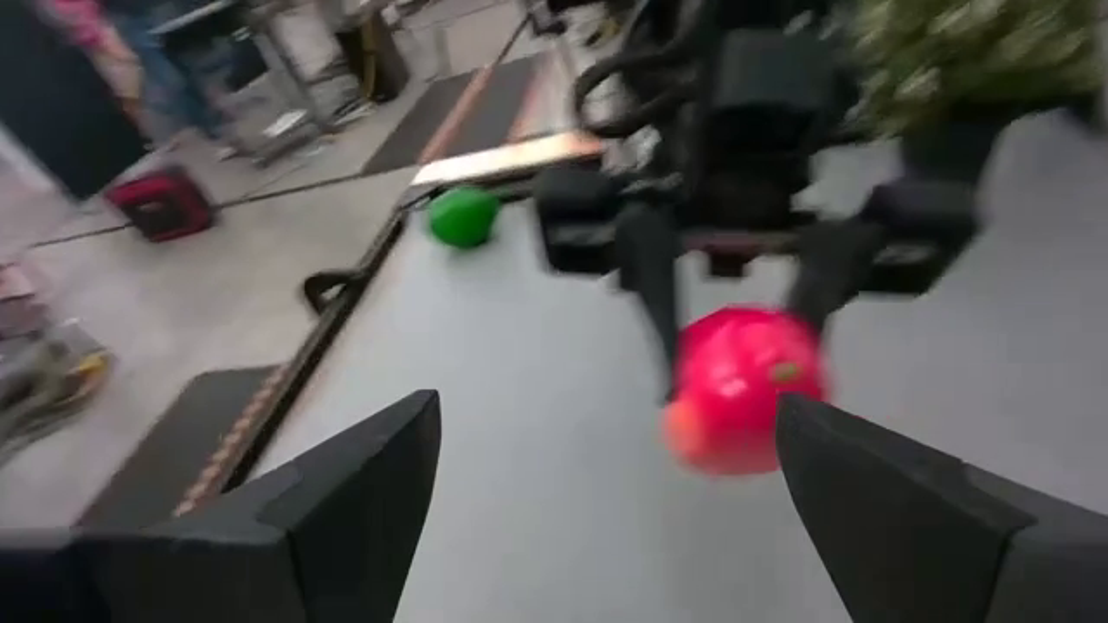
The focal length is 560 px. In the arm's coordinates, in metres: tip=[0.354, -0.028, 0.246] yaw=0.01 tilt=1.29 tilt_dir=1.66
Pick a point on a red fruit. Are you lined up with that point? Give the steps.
Red fruit: pixel (745, 390)
Going straight down, the gripper lands: below the picture
Gap right in the picture ≈ 0.038 m
Gap up in the picture ≈ 0.063 m
Picture right, in the arm's axes = (cos(yaw), sin(yaw)) = (cos(0.01), sin(0.01)) = (1.000, 0.010)
Picture up, in the arm's axes = (-sin(yaw), cos(yaw)) = (-0.010, 1.000)
Move = gap right × picture right + gap up × picture up = 0.038 × (1.000, 0.010) + 0.063 × (-0.010, 1.000) = (0.037, 0.063) m
Goal = tip + move = (0.354, -0.028) + (0.037, 0.063) = (0.391, 0.035) m
Length of the move = √(0.037² + 0.063²) = 0.073 m
Lined up (within 0.02 m)? 0.073 ≥ 0.02, so no
